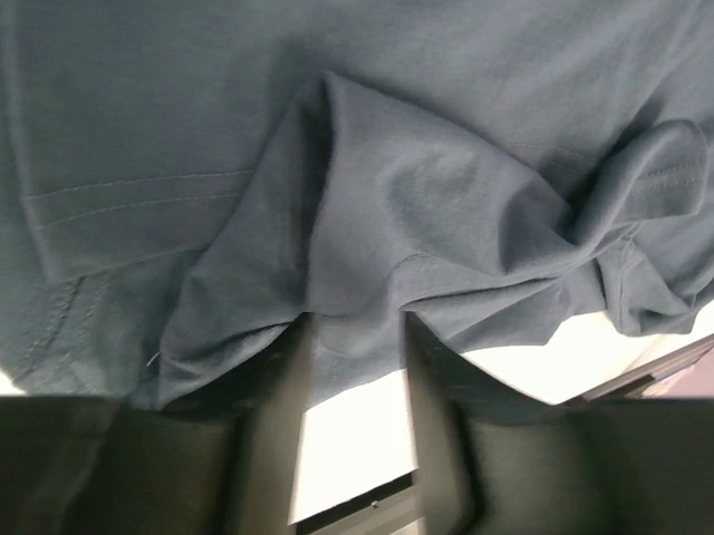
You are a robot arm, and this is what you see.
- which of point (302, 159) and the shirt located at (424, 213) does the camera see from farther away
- Probably the shirt located at (424, 213).
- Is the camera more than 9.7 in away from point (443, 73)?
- no
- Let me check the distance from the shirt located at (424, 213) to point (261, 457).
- About 8.5 cm, straight-line.
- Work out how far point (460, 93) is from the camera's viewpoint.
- Somewhere near 12.3 cm.
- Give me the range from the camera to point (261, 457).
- 6.7 cm.
